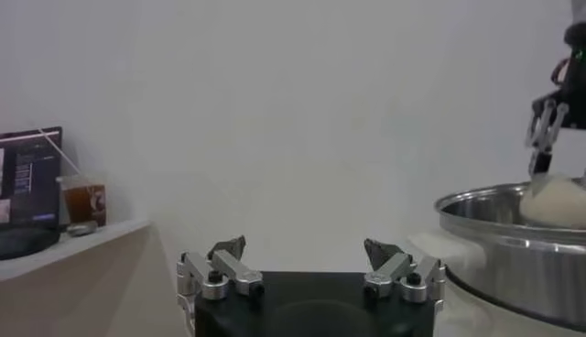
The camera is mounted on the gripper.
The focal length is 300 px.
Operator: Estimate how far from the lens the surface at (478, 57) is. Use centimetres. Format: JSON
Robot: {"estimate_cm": 65.8}
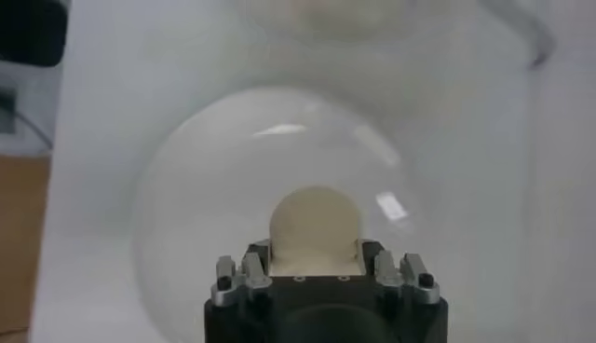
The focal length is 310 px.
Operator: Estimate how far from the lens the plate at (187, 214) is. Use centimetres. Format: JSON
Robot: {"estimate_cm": 29.4}
